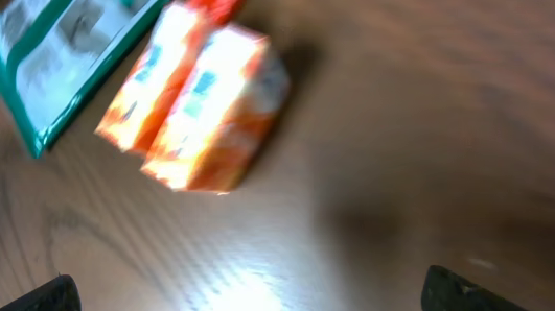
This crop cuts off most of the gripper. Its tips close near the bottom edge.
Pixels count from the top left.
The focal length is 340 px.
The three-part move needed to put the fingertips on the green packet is 14.0 centimetres left, 5.9 centimetres up and 19.4 centimetres forward.
